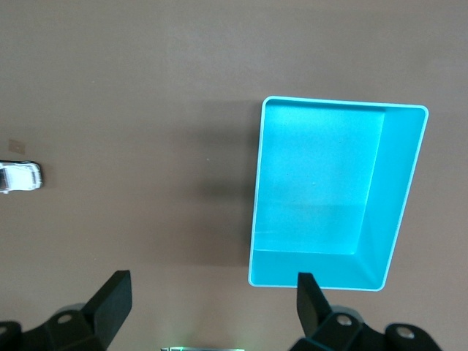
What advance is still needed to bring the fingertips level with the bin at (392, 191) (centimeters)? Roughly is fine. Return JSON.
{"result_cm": 31}

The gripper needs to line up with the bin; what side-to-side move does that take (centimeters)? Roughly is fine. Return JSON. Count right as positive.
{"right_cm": 28}

